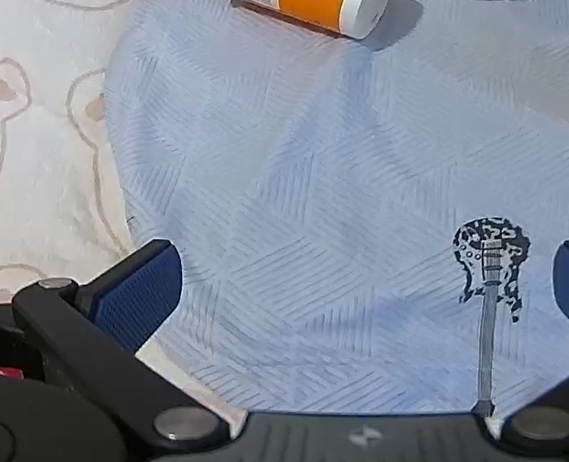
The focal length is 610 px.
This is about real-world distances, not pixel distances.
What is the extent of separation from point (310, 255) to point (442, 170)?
0.111 metres

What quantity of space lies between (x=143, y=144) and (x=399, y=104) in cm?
20.6

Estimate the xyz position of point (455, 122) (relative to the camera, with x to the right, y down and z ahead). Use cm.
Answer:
(12.6, -7.9, 43.2)

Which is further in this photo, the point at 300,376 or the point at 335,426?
the point at 300,376

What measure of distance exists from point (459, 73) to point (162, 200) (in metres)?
0.250

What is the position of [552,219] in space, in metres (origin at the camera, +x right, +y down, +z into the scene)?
(0.182, -0.003, 0.390)

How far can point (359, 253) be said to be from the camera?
1.334 feet

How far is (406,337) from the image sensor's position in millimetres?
379

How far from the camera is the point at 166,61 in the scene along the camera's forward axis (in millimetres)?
501

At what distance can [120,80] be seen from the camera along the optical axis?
0.505 m

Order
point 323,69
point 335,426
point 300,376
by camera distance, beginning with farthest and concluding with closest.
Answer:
1. point 323,69
2. point 300,376
3. point 335,426

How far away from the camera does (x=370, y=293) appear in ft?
1.291

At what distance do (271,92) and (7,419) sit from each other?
16.72 inches

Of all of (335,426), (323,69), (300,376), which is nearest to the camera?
(335,426)

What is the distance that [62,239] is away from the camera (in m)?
0.464

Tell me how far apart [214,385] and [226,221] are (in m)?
0.120

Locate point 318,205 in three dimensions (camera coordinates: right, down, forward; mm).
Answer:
(24, -18, 427)

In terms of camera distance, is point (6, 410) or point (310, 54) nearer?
point (6, 410)

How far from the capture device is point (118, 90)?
502mm

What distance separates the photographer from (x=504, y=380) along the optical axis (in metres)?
0.355

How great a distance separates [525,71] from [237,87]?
23.0cm

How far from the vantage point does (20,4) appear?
56.9cm

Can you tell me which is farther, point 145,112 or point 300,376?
point 145,112
